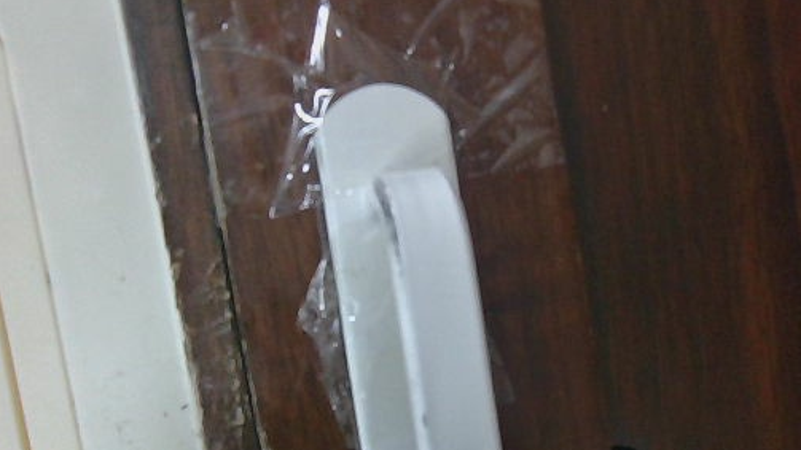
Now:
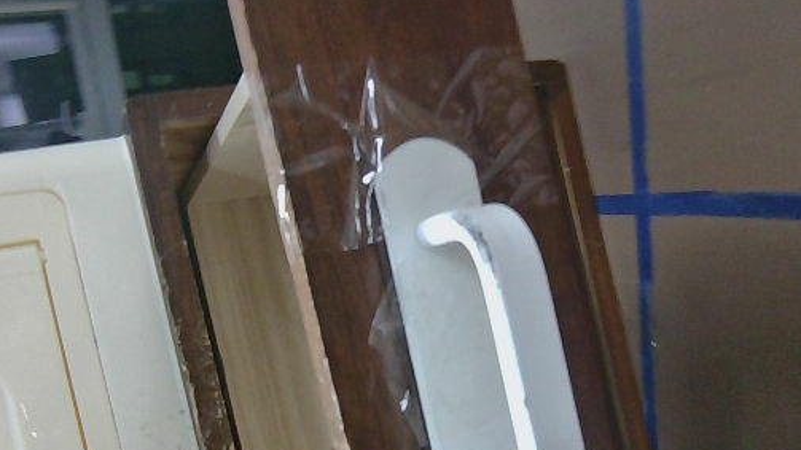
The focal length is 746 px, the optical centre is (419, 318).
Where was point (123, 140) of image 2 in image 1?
out of view
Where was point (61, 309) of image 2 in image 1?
out of view
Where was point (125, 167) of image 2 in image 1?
out of view
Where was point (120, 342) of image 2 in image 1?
[87, 285]
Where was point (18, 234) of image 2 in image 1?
out of view
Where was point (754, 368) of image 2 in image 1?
out of view
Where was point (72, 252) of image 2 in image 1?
[14, 129]
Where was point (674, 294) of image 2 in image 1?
out of view
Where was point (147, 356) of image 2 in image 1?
[130, 311]
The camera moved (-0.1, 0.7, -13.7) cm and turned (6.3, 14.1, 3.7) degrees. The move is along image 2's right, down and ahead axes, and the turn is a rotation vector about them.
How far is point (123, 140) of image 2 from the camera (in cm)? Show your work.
In image 1: out of view, so can't triangulate
Estimated depth ≈ 29.3 cm
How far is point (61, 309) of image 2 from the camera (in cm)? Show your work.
In image 1: out of view, so can't triangulate
Estimated depth ≈ 27.6 cm
